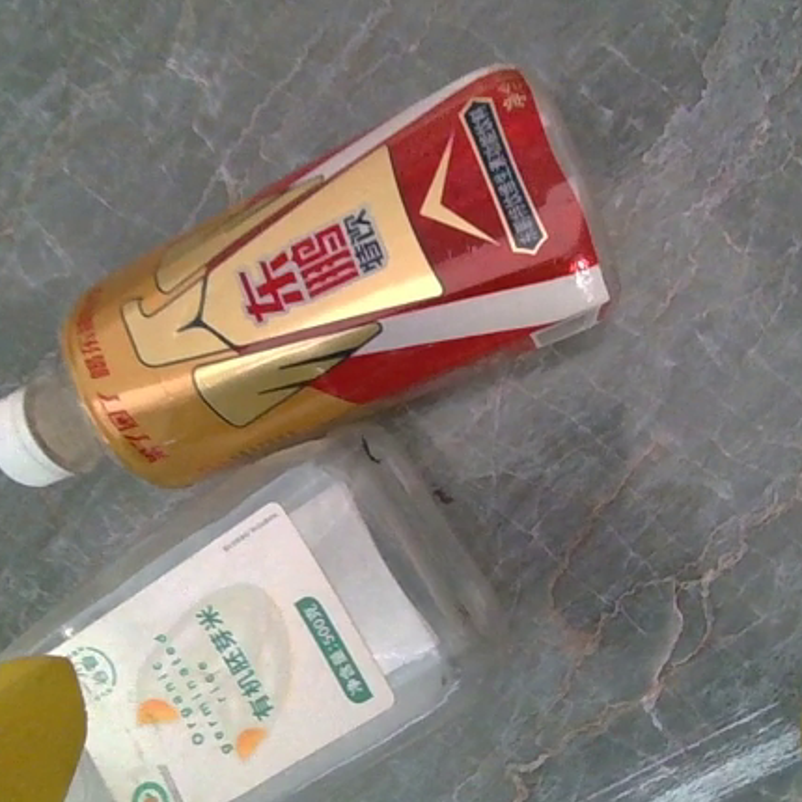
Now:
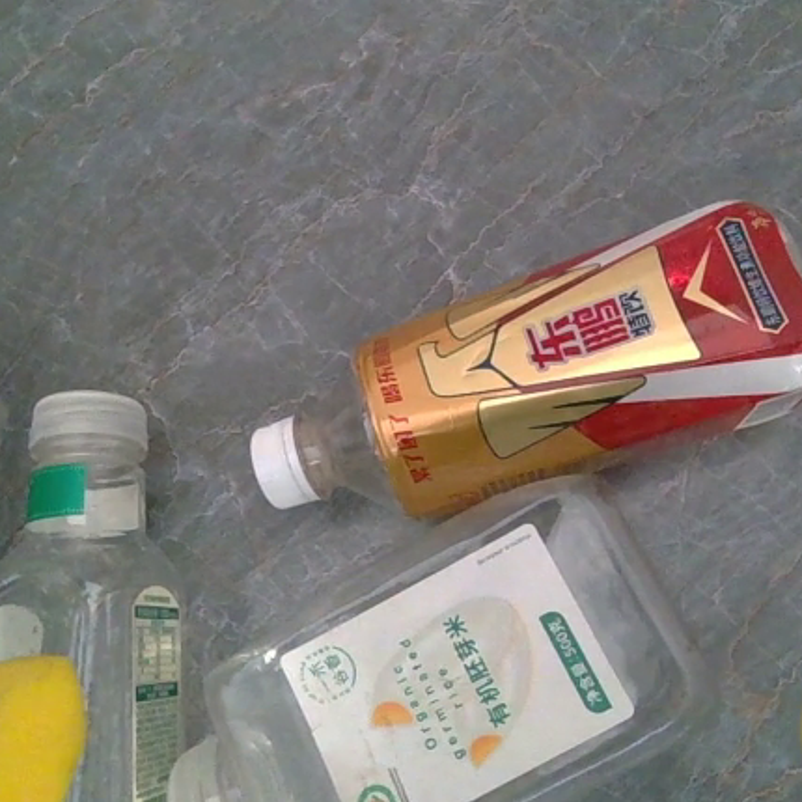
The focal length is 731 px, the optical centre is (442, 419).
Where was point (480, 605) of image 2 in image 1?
[232, 593]
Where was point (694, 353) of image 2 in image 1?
[435, 288]
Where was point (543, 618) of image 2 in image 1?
[299, 604]
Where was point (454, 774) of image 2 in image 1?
[222, 769]
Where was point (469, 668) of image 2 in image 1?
[228, 661]
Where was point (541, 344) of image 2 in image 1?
[257, 291]
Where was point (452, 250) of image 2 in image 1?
[222, 142]
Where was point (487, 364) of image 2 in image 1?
[199, 322]
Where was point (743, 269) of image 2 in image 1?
[492, 169]
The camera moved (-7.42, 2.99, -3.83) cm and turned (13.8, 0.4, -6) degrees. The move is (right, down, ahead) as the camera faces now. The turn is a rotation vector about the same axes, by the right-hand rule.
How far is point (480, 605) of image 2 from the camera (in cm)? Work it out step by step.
In image 1: (232, 593)
Lens distortion: small
With the camera's turn undone = (232, 593) rotated by (-13.8, -0.4, 6) degrees = (179, 768)
Parallax in x = 179 - 480 = -301 px
Pixels from centre = 179 - 442 = -263 px
Depth = (focal length * move right - pixels from centre * move ahead) / parallax = (731 * (-7.42) - (-263) * (-3.83)) / (-301) = (-5424.02 - 1007.29) / (-301) = -6431.31 / (-301) = 21.4 cm
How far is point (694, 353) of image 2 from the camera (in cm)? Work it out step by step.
In image 1: (435, 288)
Lens distortion: small
With the camera's turn undone = (435, 288) rotated by (-13.8, -0.4, 6) degrees = (434, 465)
Parallax in x = 434 - 694 = -260 px
Pixels from centre = 434 - 442 = -8 px
Depth = (focal length * move right - pixels from centre * move ahead) / parallax = (731 * (-7.42) - (-8) * (-3.83)) / (-260) = (-5424.02 - 30.64) / (-260) = -5454.66 / (-260) = 21.0 cm
